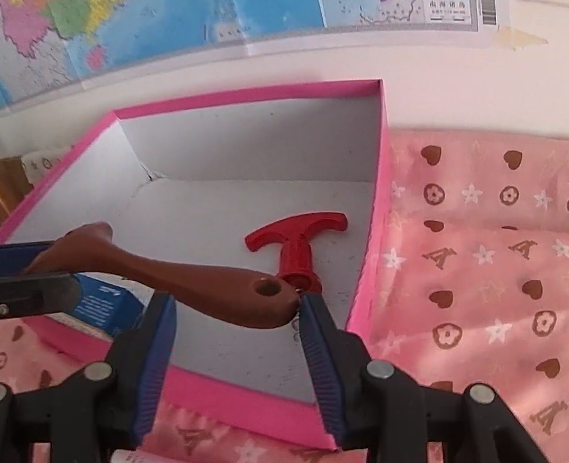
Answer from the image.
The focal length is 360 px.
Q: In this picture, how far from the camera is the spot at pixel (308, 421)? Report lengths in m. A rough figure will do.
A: 0.13
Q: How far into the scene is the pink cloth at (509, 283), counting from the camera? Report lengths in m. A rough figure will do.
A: 0.24
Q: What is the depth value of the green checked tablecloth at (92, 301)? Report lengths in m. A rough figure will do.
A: not in the image
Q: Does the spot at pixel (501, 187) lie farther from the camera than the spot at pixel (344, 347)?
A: yes
